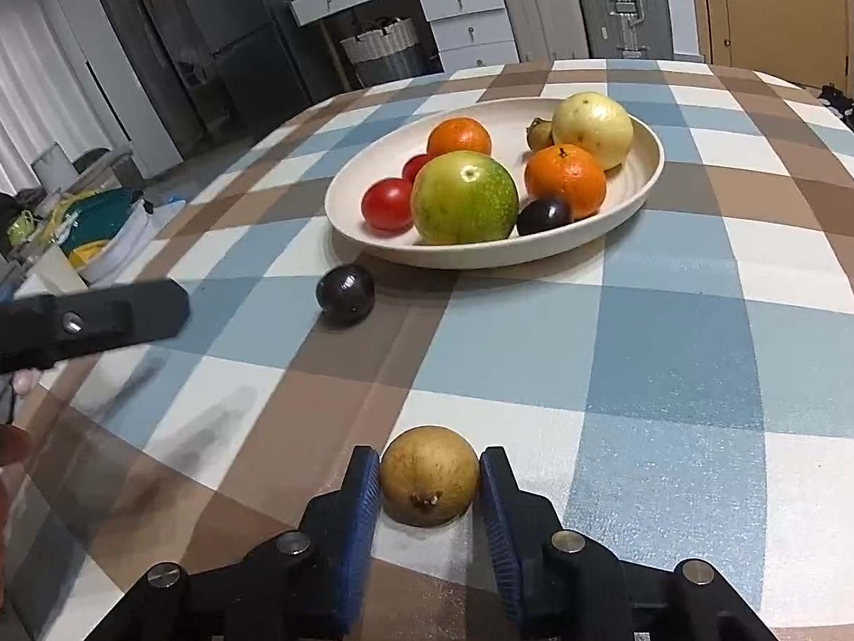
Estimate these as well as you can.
1. will need to grip the dark plum, how wide is it
Give it in mm.
29 mm.
2. Which is closer: the dark plum, the checked tablecloth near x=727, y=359?
The checked tablecloth.
3. I need to know which of the cream plate and the small brown-yellow fruit is farther from the camera.
The cream plate.
